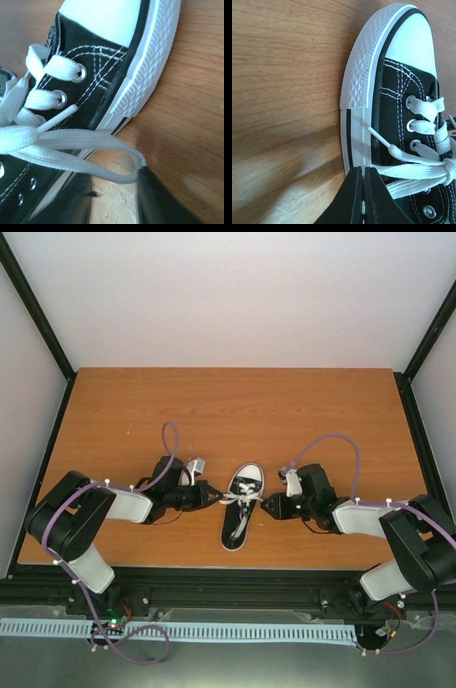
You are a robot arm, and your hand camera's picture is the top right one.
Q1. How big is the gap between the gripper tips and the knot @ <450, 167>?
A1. 6 cm, roughly.

